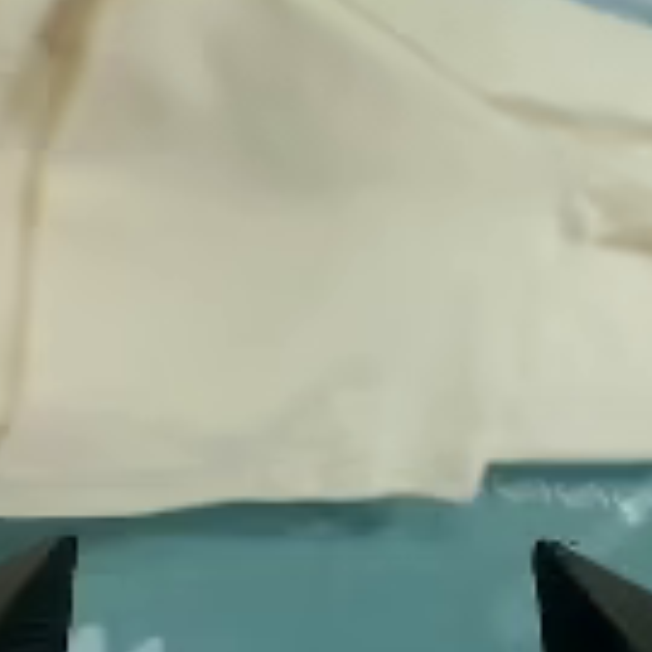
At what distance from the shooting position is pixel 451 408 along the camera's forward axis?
0.386 metres

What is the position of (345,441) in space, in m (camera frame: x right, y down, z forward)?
(0.006, 0.036, 0.359)

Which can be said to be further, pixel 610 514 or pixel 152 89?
pixel 610 514

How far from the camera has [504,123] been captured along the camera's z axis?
0.392 m

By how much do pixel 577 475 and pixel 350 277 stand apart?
0.133 meters

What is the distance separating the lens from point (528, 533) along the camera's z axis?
1.368ft

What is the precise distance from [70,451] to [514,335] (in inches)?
6.62

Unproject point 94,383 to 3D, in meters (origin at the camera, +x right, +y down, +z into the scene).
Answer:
(-0.061, 0.015, 0.306)

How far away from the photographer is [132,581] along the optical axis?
1.042ft

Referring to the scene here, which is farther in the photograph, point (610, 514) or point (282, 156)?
point (610, 514)

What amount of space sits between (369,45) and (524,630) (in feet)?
0.706

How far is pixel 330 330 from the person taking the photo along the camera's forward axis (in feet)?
1.162

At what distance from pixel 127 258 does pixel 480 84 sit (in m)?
0.140

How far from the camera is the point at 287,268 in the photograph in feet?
1.125

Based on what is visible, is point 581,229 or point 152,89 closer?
point 152,89

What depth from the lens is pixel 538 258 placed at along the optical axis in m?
0.407

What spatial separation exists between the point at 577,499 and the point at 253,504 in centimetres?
14.7

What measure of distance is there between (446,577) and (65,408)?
15.7 cm

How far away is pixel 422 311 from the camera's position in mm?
377

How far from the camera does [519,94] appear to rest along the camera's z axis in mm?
396

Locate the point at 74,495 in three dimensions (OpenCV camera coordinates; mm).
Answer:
(-67, 45, 306)
